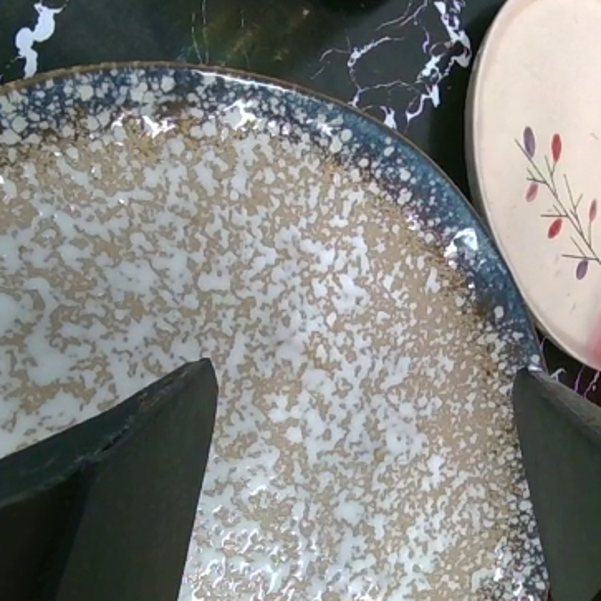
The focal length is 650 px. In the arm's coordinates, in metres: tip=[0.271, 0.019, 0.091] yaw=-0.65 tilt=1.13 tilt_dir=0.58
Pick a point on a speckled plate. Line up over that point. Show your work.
Speckled plate: at (177, 325)
Spot straight below the gripper: (237, 383)
Gap right in the picture ≈ -0.021 m
Gap up in the picture ≈ 0.017 m
Picture right, in the arm's axes = (cos(yaw), sin(yaw)) = (cos(-0.65), sin(-0.65)) = (0.796, -0.605)
Picture up, in the arm's axes = (-sin(yaw), cos(yaw)) = (0.605, 0.796)
Move = gap right * picture right + gap up * picture up = -0.021 * (0.796, -0.605) + 0.017 * (0.605, 0.796) = (-0.006, 0.026) m
Goal = tip + move = (0.271, 0.019) + (-0.006, 0.026) = (0.265, 0.045) m
Length of the move = sqrt((-0.006)^2 + 0.026^2) = 0.027 m
Lined up before the move (within 0.02 m)? 0.027 >= 0.02, so no
